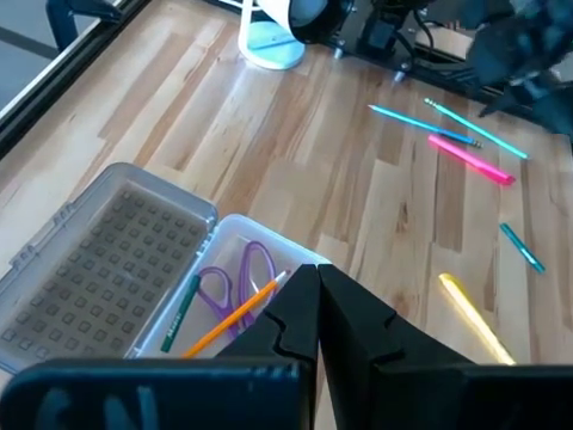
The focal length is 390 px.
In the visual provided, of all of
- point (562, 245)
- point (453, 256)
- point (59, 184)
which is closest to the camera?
point (59, 184)

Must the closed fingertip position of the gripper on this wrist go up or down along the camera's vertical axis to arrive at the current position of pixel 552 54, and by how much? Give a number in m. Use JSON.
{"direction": "up", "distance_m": 0.179}

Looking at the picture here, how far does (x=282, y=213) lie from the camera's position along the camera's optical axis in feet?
1.52

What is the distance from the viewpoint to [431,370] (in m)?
0.04

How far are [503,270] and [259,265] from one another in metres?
0.31

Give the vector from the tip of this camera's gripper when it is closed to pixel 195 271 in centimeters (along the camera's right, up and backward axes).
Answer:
(-10.3, -3.8, -28.4)

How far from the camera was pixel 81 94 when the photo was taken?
49.6 centimetres

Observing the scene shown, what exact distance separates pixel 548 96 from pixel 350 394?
0.45 meters

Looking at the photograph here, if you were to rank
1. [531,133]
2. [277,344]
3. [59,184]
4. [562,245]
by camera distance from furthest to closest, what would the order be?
[531,133] → [562,245] → [59,184] → [277,344]

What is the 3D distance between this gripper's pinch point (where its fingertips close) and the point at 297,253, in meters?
0.32

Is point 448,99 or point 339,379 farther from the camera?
point 448,99

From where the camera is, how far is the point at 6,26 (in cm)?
167.6

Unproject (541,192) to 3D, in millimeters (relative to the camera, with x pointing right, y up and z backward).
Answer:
(380, 33, -571)

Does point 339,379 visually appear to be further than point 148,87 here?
No

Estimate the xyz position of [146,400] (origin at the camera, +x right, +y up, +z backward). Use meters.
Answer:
(-0.013, -0.017, -0.035)

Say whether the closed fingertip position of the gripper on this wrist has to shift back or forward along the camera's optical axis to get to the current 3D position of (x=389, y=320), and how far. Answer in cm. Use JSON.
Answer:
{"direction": "back", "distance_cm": 3.7}

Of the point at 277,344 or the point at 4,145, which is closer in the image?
the point at 277,344

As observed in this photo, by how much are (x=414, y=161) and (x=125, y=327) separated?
1.397 feet

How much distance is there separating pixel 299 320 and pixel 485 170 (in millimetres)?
578

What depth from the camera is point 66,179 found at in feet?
1.42

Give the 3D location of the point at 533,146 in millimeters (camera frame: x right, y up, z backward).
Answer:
(400, 111, -622)

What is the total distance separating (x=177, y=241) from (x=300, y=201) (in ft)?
0.51

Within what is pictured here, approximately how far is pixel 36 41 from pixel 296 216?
179.0cm

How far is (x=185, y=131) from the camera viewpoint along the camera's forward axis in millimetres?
499

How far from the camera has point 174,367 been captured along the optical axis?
35mm

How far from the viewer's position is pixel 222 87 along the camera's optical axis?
55.2 centimetres

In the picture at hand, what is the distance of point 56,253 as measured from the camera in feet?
1.27
